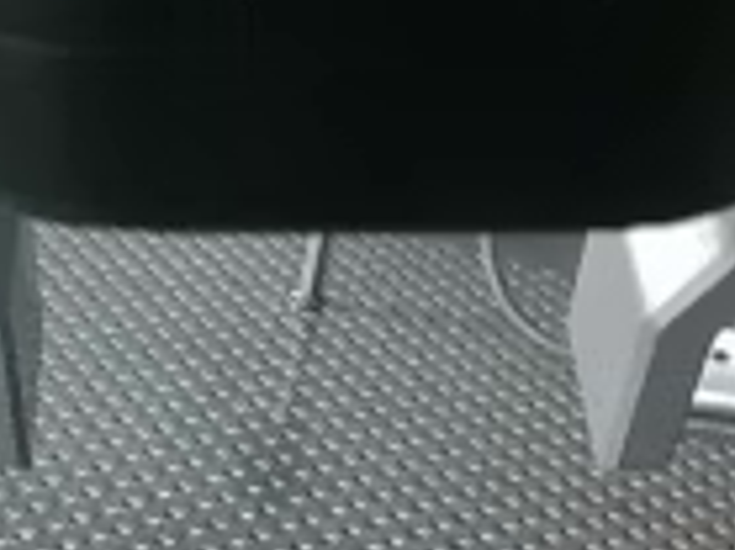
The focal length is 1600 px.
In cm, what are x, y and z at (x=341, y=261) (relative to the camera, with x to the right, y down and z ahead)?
(-1.6, -0.8, 94.5)

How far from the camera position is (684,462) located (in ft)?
2.753

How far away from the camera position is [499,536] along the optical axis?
2.487 ft

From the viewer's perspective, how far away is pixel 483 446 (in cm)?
81.6

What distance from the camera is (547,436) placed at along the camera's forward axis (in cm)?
83.6

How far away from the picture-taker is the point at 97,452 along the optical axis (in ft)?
2.459

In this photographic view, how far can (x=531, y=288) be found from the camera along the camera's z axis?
3.145ft

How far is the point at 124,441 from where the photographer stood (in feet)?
2.499

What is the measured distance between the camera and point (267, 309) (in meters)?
0.885

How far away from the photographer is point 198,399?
0.802 meters

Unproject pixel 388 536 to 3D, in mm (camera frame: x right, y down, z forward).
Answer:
(10, 121, 741)
